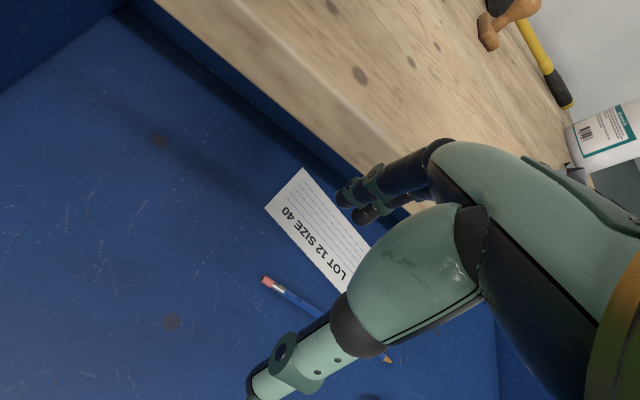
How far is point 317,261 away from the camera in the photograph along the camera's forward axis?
34.1 centimetres

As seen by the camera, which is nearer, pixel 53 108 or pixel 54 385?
pixel 54 385

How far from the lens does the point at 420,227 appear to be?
0.078m

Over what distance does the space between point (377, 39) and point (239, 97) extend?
161mm

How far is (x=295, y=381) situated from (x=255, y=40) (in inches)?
6.51

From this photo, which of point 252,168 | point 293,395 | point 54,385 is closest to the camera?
point 54,385

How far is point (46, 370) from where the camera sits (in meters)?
0.190

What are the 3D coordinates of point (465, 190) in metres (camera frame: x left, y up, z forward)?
(-0.036, 0.002, 0.083)

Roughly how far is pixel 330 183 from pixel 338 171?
24mm

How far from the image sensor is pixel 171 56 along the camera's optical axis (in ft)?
1.040

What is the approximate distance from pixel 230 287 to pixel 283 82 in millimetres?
167

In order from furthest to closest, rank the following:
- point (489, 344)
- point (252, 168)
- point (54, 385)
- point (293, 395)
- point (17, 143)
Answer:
point (489, 344)
point (252, 168)
point (293, 395)
point (17, 143)
point (54, 385)

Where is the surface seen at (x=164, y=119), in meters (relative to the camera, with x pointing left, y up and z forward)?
(0.133, 0.069, 0.290)

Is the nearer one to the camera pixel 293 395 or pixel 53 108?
pixel 53 108

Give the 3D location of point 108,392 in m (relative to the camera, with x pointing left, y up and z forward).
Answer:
(0.127, -0.116, 0.204)

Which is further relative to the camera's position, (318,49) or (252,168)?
(252,168)

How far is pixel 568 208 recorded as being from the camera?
6.2cm

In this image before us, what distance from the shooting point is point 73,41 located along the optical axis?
0.864 ft

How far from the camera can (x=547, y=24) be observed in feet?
2.373

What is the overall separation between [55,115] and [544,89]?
76.6 centimetres

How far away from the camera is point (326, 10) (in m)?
0.222

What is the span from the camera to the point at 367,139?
219 mm

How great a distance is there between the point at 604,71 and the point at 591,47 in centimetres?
7.4
